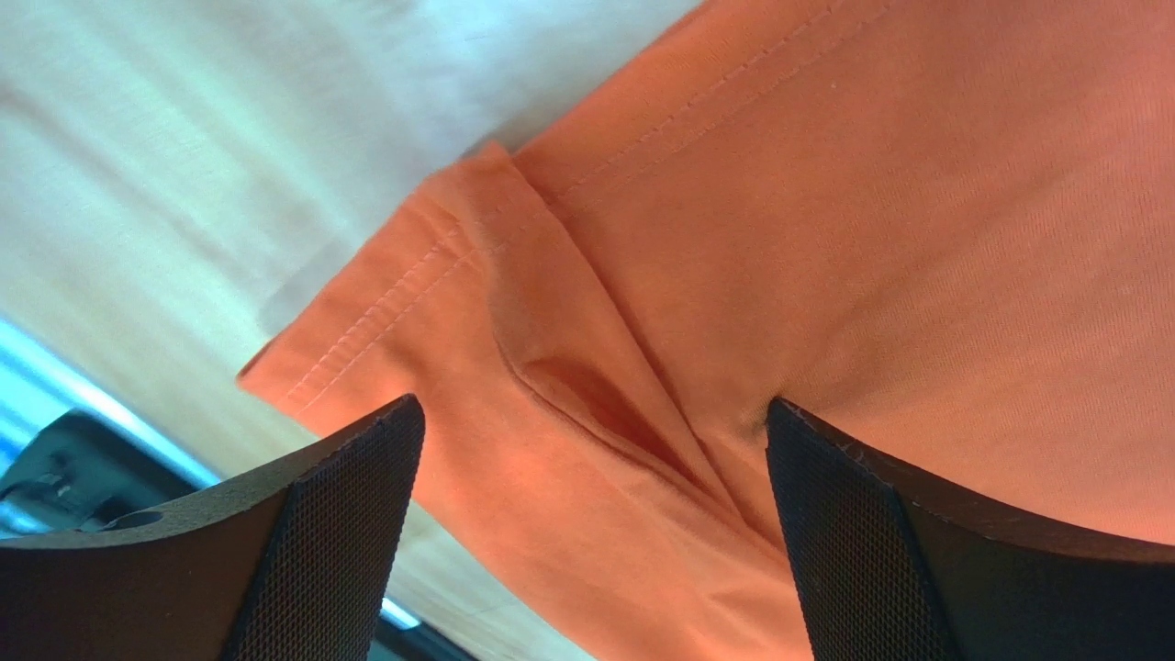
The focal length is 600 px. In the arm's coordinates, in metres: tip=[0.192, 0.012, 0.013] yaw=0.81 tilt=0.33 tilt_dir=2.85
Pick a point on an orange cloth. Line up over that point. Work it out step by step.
Orange cloth: at (838, 218)
Going straight down, the gripper lands at: (594, 405)
Error right in the picture ≈ 0.049 m
Error up in the picture ≈ 0.051 m
Picture right, in the arm's axes = (cos(yaw), sin(yaw)) = (cos(0.81), sin(0.81)) = (0.689, 0.724)
Picture up, in the arm's axes = (-sin(yaw), cos(yaw)) = (-0.724, 0.689)
Move = error right × picture right + error up × picture up = 0.049 × (0.689, 0.724) + 0.051 × (-0.724, 0.689) = (-0.003, 0.071) m
Goal = tip + move = (0.192, 0.012) + (-0.003, 0.071) = (0.189, 0.083) m
Distance to move = √((-0.003)² + 0.071²) = 0.071 m
Lined up before moving (within 0.02 m)? 0.071 ≥ 0.02, so no
